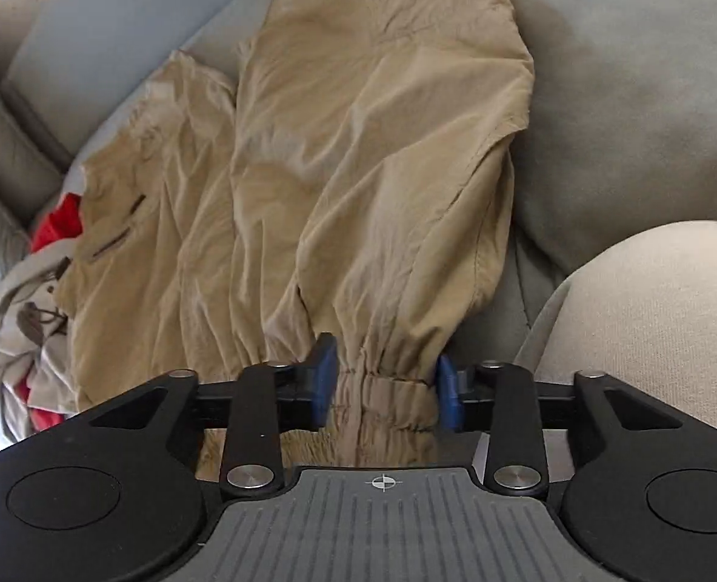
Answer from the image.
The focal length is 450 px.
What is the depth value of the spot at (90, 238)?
17.8 inches.
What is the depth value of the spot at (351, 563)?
1.9 inches.
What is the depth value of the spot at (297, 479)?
2.5 inches.
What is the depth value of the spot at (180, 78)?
18.6 inches.
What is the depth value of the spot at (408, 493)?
2.3 inches.
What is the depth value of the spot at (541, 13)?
7.3 inches.
